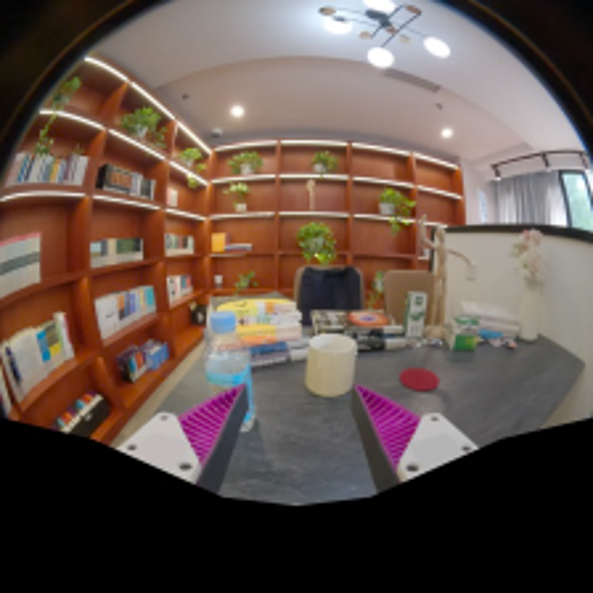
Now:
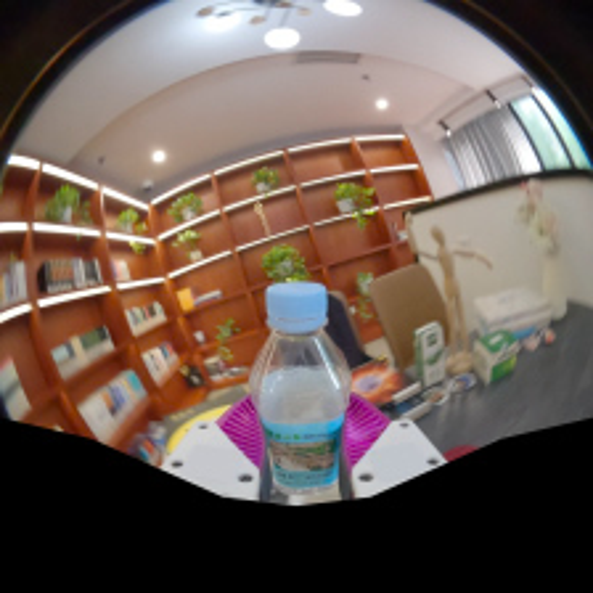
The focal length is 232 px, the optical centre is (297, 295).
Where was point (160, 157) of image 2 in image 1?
[238, 112]
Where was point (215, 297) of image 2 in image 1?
[245, 249]
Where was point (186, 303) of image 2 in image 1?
[218, 245]
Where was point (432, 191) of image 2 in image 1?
[466, 223]
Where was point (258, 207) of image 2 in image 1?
[310, 184]
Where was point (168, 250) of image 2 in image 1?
[217, 194]
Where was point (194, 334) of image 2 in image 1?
[214, 276]
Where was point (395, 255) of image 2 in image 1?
[415, 266]
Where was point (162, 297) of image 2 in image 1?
[198, 234]
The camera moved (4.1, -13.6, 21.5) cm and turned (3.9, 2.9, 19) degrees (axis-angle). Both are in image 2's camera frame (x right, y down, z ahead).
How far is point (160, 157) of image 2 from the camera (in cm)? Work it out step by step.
Same point in image 1: (238, 112)
Lens distortion: too large to triangulate
Depth by eye ≈ 158.8 cm
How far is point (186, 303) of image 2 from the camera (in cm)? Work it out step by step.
Same point in image 1: (218, 245)
Lens distortion: too large to triangulate
Depth by eye ≈ 232.0 cm
